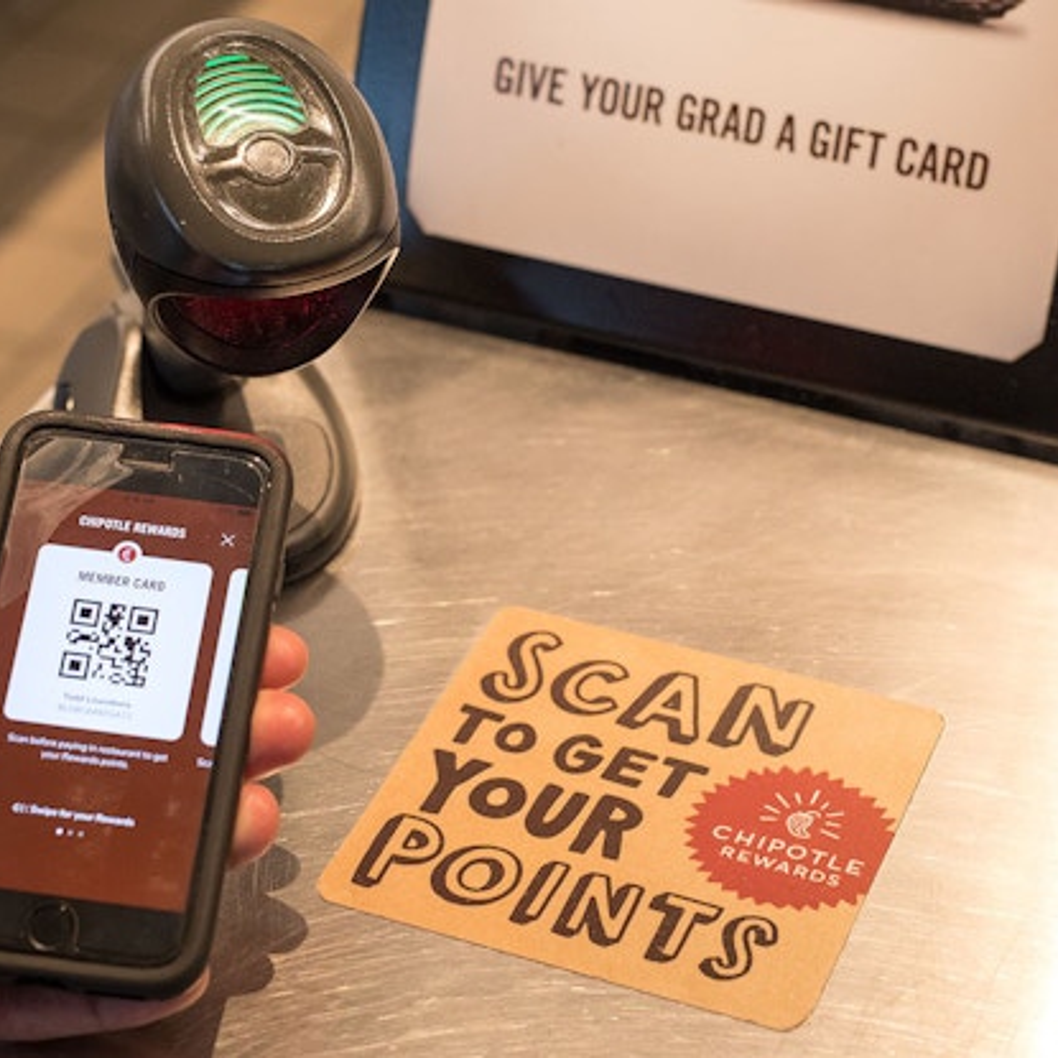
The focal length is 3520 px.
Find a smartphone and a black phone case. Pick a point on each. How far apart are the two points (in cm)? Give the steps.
Smartphone: at (95, 710), depth ≈ 94.4 cm
Black phone case: at (225, 748), depth ≈ 93.4 cm
Gap in the image plane ≈ 3.6 cm
Depth gap = 94.4 - 93.4 = 1.0 cm
Total distance = sqrt(gap in the image plane^2 + depth gap^2) = sqrt(3.6^2 + 1.0^2) = 3.7 cm
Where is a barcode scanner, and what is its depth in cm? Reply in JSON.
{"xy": [240, 253], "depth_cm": 98.7}
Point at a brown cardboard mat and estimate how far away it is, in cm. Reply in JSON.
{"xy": [641, 814], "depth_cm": 99.9}
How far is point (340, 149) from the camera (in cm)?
101.1
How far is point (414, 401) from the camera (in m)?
1.165
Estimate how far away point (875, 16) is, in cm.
109.4
